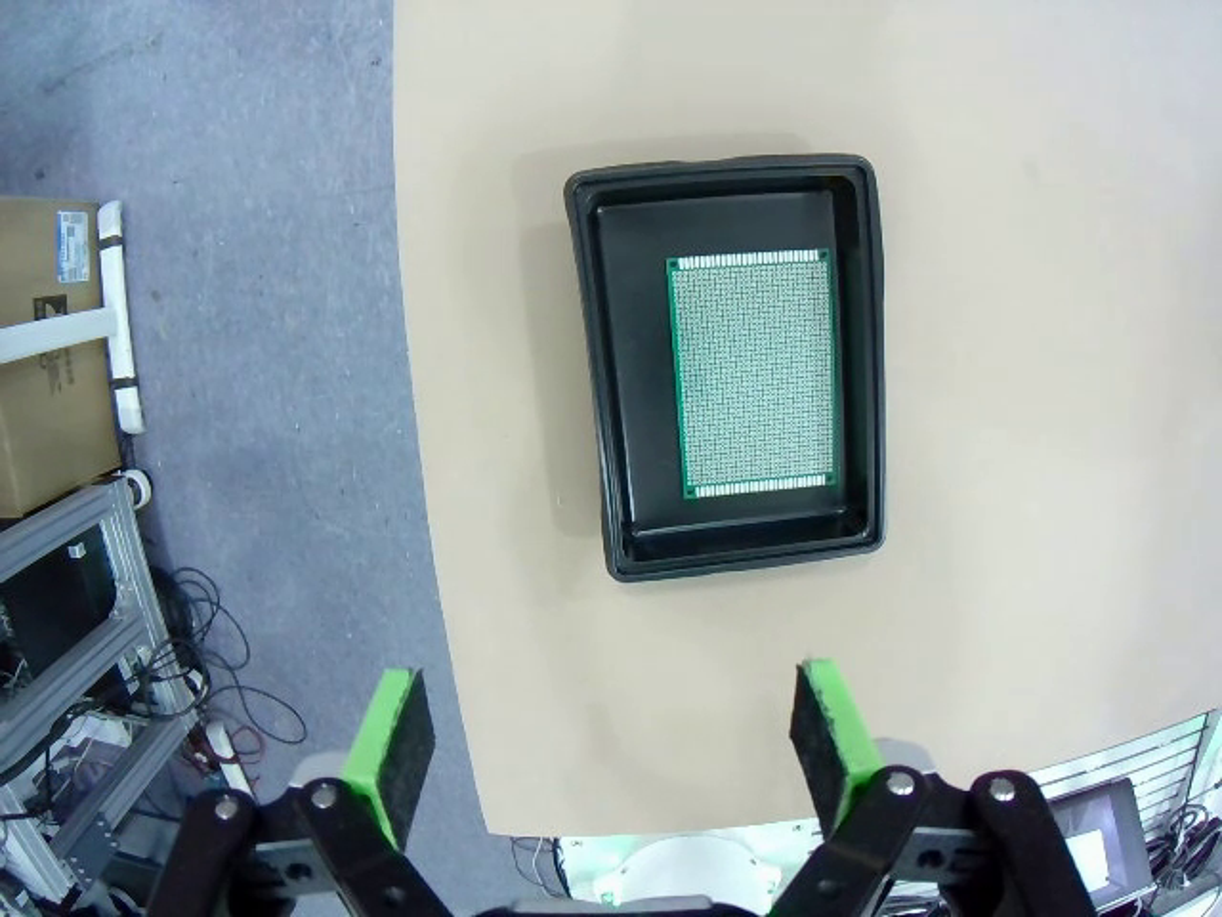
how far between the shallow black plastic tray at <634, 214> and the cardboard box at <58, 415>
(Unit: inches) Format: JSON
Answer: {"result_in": 50.4}
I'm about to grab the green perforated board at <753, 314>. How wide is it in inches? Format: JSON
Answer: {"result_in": 3.1}
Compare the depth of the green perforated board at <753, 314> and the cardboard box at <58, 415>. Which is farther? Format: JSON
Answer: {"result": "cardboard box"}
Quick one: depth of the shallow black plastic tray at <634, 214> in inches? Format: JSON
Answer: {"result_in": 12.0}
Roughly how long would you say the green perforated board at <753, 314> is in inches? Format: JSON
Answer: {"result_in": 4.7}
